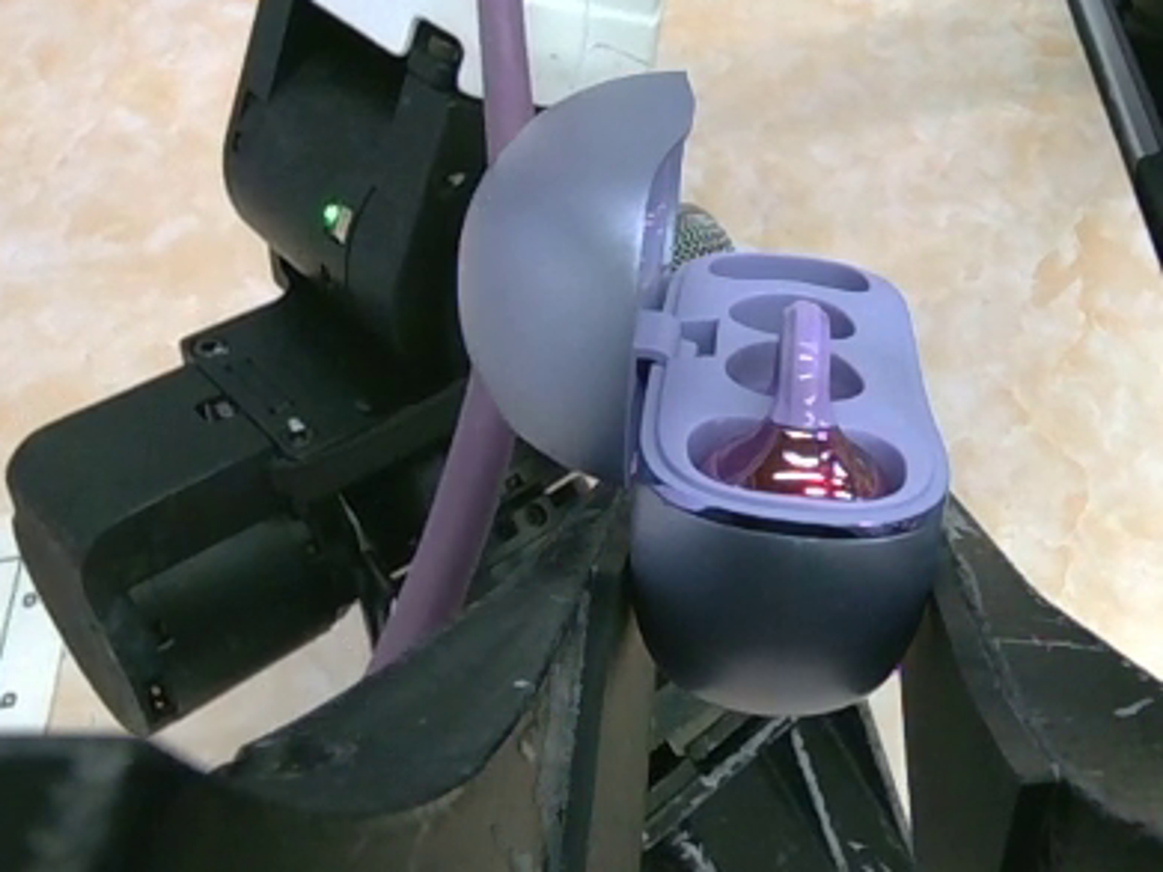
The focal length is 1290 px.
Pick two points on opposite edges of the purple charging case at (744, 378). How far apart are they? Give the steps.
True span ≈ 3.7 cm
Endpoints: (590, 475), (890, 288)
Span in the image = √((890 − 590)² + (475 − 288)²) = 354 px
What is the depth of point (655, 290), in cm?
12.7
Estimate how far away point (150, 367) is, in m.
0.516
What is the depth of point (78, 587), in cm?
24.9
